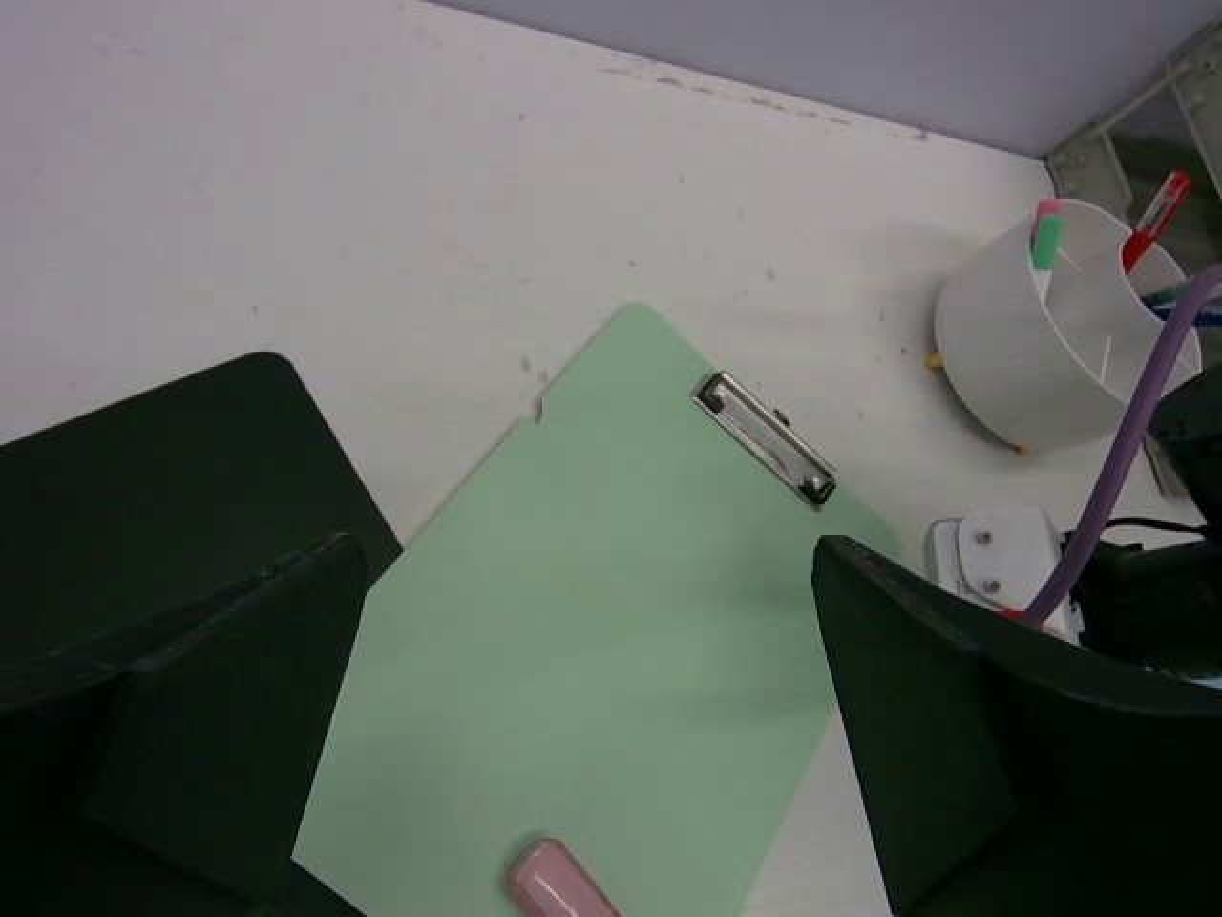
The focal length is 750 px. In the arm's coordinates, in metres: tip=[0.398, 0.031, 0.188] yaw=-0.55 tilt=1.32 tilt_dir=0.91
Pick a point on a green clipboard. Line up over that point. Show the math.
Green clipboard: pixel (631, 633)
Spot straight below the gripper: (427, 675)
Offset right in the image ≈ 0.094 m
Offset up in the image ≈ 0.025 m
Image right, in the arm's axes = (cos(yaw), sin(yaw)) = (cos(-0.55), sin(-0.55)) = (0.853, -0.523)
Image up, in the arm's axes = (-sin(yaw), cos(yaw)) = (0.523, 0.853)
Move = offset right × image right + offset up × image up = 0.094 × (0.853, -0.523) + 0.025 × (0.523, 0.853) = (0.093, -0.028) m
Goal = tip + move = (0.398, 0.031) + (0.093, -0.028) = (0.491, 0.003) m
Length of the move = √(0.093² + (-0.028)²) = 0.097 m
Already lined up (within 0.02 m)? 0.097 ≥ 0.02, so no
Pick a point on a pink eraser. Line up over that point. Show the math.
Pink eraser: pixel (554, 883)
Spot straight below the gripper: (427, 675)
Offset right in the image ≈ 0.056 m
Offset up in the image ≈ -0.078 m
Image right, in the arm's axes = (cos(yaw), sin(yaw)) = (cos(-0.55), sin(-0.55)) = (0.853, -0.523)
Image up, in the arm's axes = (-sin(yaw), cos(yaw)) = (0.523, 0.853)
Move = offset right × image right + offset up × image up = 0.056 × (0.853, -0.523) + (-0.078) × (0.523, 0.853) = (0.007, -0.096) m
Goal = tip + move = (0.398, 0.031) + (0.007, -0.096) = (0.405, -0.065) m
Length of the move = √(0.007² + (-0.096)²) = 0.096 m
Already lined up (within 0.02 m)? 0.096 ≥ 0.02, so no
